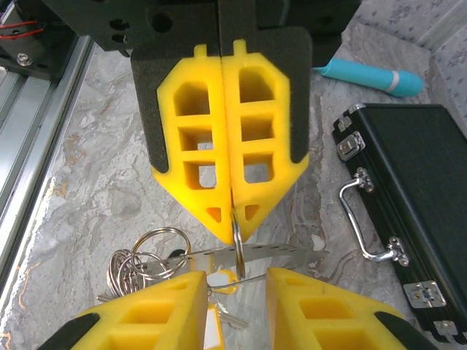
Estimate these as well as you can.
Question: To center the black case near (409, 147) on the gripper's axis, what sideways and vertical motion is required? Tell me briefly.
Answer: Shift 23.2 cm to the right and 5.5 cm down.

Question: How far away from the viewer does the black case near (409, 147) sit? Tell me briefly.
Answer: It's about 37.5 cm away.

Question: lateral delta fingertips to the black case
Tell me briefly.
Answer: Just about 23.2 cm to the right.

